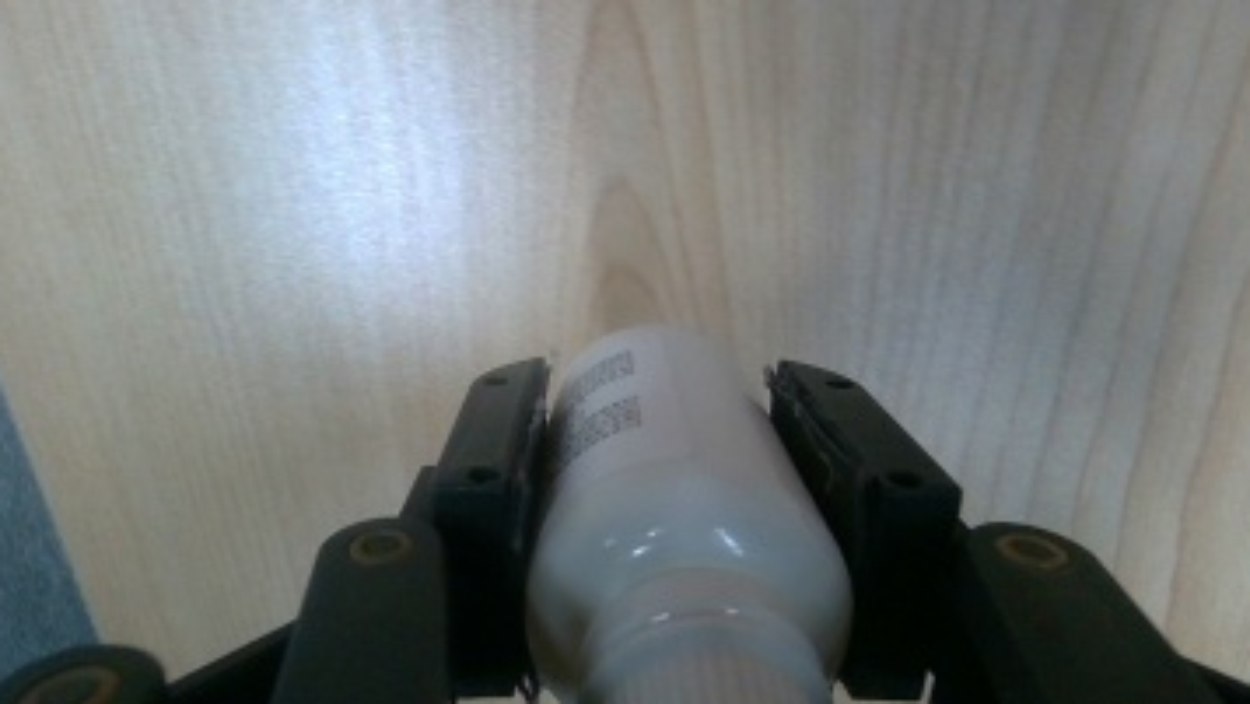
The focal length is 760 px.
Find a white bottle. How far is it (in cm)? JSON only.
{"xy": [691, 593], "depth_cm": 6.7}
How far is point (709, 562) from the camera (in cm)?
7.0
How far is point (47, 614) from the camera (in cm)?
90.3
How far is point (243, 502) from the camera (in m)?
0.160
